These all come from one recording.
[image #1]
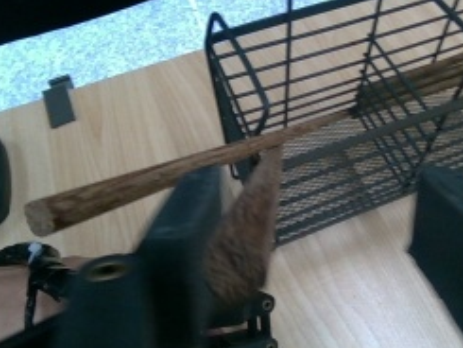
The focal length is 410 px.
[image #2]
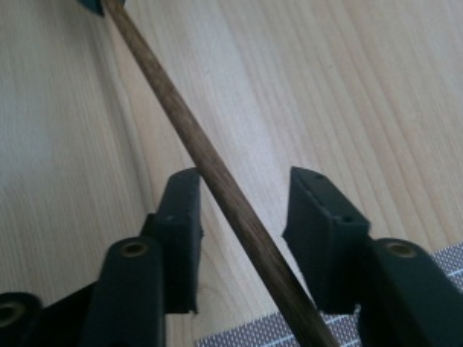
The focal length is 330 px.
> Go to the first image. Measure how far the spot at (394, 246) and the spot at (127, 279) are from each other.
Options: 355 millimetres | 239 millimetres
239 millimetres
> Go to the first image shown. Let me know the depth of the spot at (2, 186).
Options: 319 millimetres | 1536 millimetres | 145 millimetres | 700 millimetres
319 millimetres
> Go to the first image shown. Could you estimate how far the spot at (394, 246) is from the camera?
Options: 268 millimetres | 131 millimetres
268 millimetres
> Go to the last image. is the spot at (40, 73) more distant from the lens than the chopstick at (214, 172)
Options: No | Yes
Yes
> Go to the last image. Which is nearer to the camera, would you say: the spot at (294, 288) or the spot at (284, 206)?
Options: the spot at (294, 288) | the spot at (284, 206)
the spot at (294, 288)
